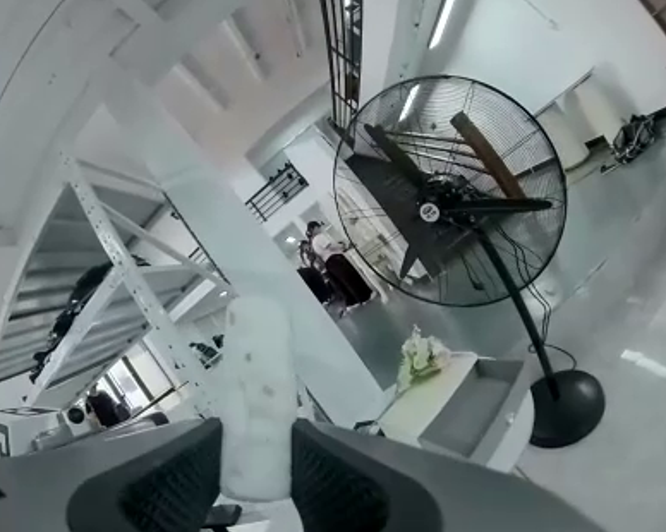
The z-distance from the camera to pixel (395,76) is 146.0 inches.
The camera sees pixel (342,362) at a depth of 40.9 inches.
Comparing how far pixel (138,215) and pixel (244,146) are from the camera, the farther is pixel (244,146).
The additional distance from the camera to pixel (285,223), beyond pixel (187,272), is 210.5 inches.
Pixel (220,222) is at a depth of 39.4 inches.
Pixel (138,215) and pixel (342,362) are 46.7 inches apart.
